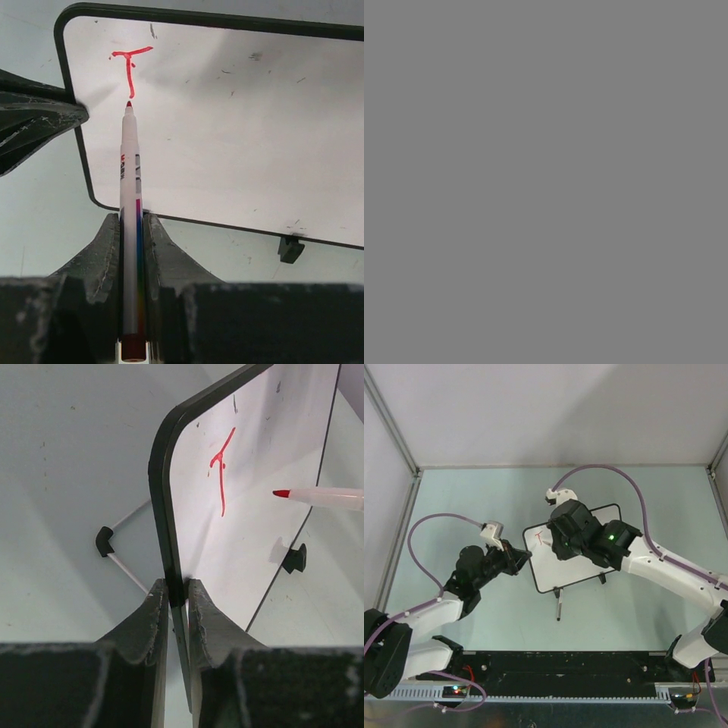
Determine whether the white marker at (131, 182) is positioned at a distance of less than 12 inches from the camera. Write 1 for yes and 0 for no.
1
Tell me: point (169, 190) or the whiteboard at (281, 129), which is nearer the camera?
the whiteboard at (281, 129)
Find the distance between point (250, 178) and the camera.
10.9 inches
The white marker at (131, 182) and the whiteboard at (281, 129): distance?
5.1 inches
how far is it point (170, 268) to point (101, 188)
9.5 inches
